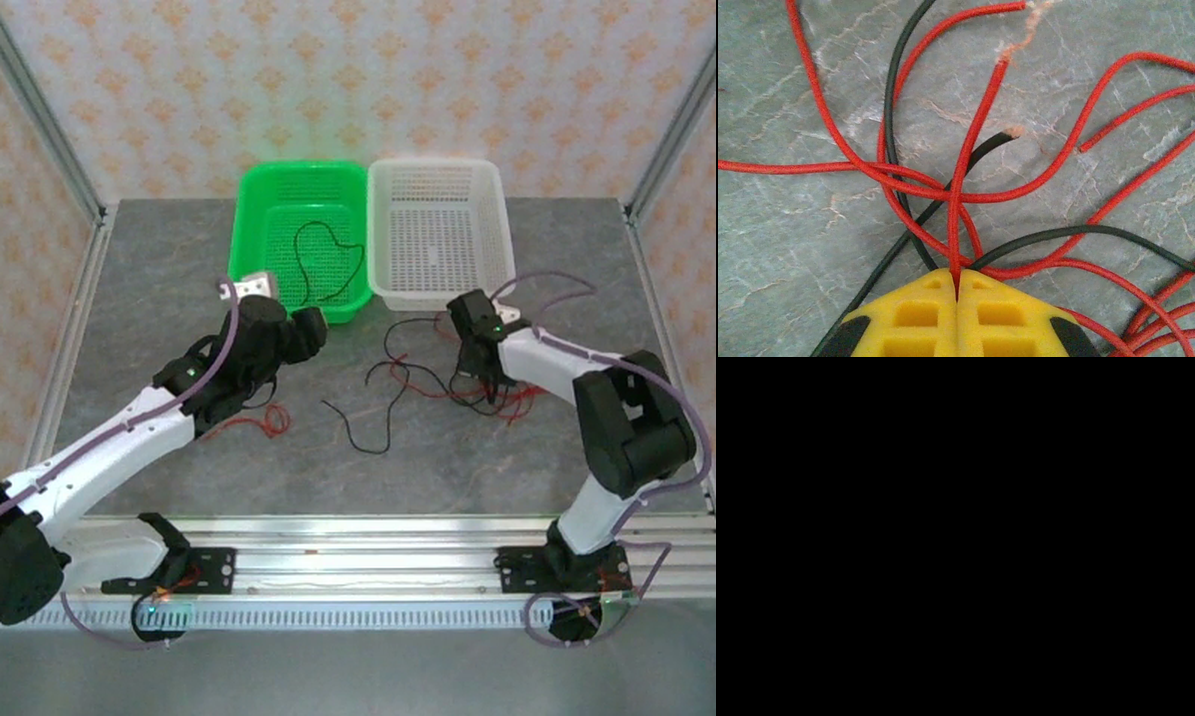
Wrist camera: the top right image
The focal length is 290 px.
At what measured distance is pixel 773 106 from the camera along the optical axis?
112mm

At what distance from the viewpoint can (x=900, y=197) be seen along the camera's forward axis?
0.369 feet

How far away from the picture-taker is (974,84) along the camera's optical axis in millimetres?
118

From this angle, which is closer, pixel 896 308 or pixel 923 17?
pixel 896 308

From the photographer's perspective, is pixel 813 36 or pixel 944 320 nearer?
pixel 944 320

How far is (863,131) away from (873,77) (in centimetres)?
2.2

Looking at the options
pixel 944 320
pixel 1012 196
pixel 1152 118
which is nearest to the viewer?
pixel 944 320

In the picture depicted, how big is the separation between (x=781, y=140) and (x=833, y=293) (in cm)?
6.2

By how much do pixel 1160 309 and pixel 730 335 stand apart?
16.4cm

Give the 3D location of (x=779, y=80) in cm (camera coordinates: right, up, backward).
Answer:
(-7.0, 3.7, -11.3)

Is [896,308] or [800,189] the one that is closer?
[896,308]

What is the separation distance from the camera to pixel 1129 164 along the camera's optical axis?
0.121m

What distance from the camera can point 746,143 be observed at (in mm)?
111

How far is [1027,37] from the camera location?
0.394ft

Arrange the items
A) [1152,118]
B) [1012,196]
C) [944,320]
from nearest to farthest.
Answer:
[944,320] → [1012,196] → [1152,118]

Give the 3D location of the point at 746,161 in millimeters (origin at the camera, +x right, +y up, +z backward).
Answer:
(-82, 6, -111)

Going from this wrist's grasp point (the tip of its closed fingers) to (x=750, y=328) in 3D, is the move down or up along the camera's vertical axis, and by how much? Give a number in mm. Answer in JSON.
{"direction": "down", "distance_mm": 23}

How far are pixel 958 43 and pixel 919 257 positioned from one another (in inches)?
3.45

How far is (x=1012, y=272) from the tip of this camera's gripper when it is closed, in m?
0.025

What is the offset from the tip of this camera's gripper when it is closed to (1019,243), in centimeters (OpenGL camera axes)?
(2.2, 1.1, -1.2)

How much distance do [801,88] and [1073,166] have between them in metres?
0.113

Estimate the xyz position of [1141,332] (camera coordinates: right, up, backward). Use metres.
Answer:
(0.074, -0.063, -0.117)

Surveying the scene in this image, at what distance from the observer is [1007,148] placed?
0.118 meters

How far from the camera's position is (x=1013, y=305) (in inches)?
2.77

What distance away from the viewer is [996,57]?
11.9cm

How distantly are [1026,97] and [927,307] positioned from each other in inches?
3.47

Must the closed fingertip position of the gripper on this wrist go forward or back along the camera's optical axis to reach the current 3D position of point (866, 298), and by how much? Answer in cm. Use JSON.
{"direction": "forward", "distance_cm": 1.9}
